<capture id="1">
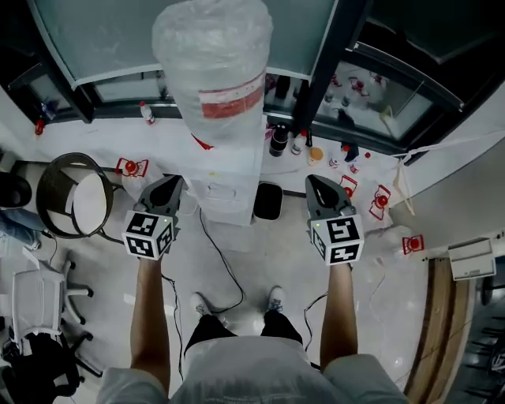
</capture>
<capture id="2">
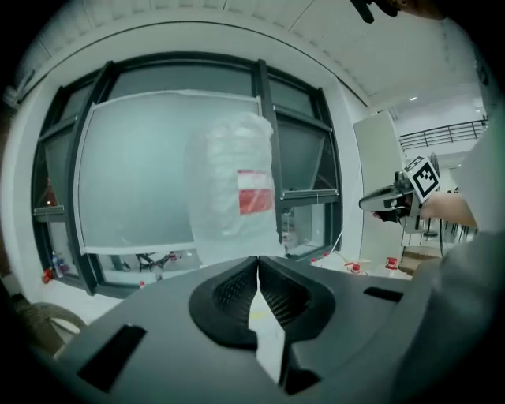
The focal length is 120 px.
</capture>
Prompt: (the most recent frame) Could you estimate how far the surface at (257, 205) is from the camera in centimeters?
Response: 28.0 centimetres

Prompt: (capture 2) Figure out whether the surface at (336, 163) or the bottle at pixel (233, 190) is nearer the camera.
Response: the bottle at pixel (233, 190)

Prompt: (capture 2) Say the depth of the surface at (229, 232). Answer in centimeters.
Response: 26.0 centimetres

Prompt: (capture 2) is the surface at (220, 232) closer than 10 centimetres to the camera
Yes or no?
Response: no

